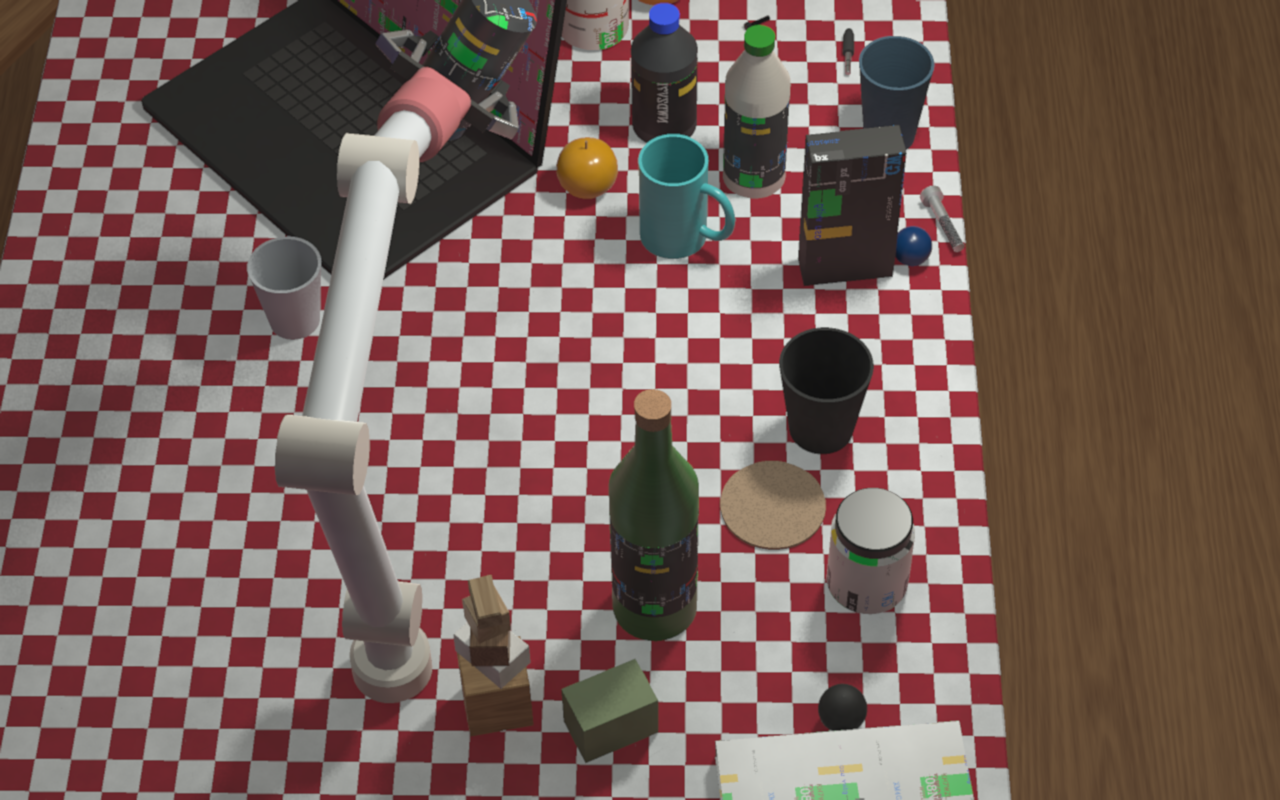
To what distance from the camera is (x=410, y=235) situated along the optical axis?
2.49 metres

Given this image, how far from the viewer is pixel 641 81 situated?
2.51m

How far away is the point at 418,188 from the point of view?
2524 mm

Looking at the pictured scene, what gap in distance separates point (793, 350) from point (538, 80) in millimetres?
404

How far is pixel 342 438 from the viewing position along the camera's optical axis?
179.8 cm

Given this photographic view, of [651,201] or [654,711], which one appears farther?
[651,201]

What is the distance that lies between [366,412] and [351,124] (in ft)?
1.19

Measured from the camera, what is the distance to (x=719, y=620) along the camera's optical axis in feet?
7.31

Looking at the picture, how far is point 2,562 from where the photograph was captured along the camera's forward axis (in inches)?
89.51

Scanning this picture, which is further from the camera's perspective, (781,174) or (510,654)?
(781,174)

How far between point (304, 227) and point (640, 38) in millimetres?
385

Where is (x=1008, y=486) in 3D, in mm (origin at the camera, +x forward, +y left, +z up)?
(3056, -451, -106)

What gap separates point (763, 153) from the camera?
247.6 centimetres

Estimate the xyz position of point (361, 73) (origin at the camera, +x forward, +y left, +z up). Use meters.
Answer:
(2.622, 0.292, 0.343)

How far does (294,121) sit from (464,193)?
0.21 metres

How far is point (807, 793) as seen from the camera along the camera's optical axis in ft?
6.87

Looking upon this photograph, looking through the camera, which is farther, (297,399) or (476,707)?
(297,399)

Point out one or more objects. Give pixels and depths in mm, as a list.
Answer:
- block (610, 710): 2111 mm
